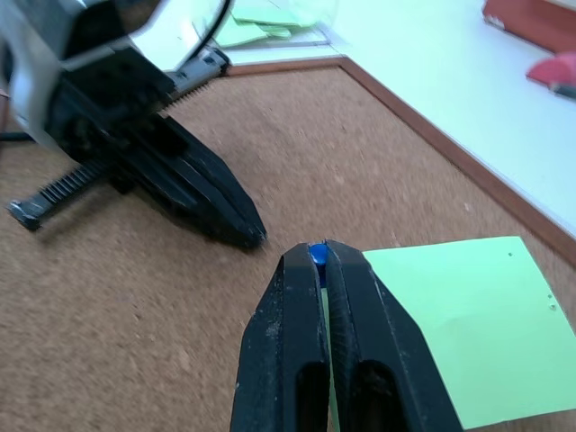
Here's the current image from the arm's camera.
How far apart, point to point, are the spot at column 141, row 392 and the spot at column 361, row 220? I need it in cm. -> 12.6 cm
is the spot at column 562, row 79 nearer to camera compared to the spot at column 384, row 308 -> no
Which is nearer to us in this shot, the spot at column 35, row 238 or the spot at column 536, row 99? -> the spot at column 35, row 238
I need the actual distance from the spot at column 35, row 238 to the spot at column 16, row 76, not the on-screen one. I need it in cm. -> 7.0 cm
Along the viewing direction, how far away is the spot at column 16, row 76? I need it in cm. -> 14.8 cm
